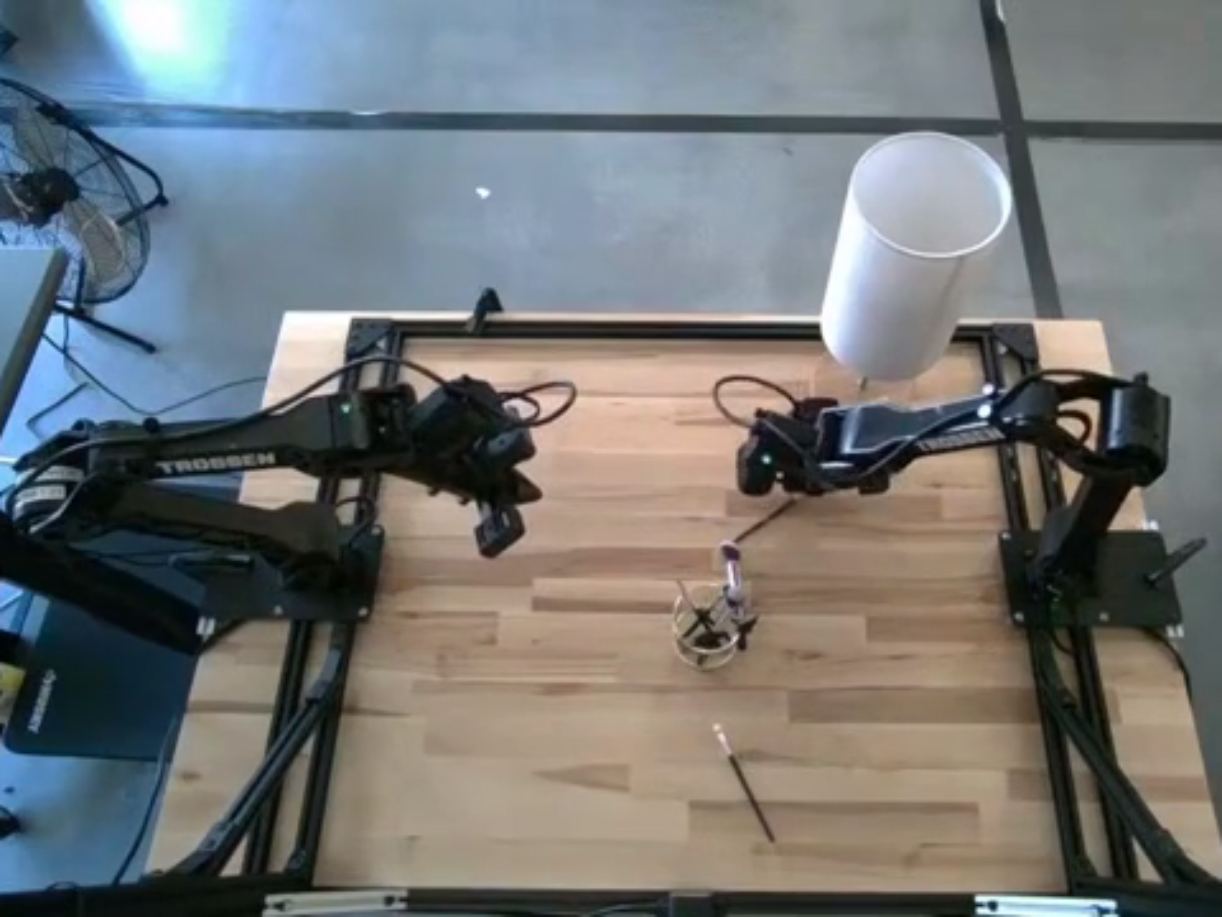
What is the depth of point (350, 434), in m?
0.73
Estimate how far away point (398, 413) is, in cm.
75.9
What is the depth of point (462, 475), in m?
0.83
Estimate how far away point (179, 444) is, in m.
0.69
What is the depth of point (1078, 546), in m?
0.88
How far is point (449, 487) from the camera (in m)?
0.84
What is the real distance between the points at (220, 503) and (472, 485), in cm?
25.8
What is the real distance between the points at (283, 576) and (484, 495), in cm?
28.4
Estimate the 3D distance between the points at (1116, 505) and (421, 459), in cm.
67.9
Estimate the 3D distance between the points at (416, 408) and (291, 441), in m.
0.11
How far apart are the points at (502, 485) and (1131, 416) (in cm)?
60.1
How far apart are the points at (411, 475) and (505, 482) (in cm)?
10.7
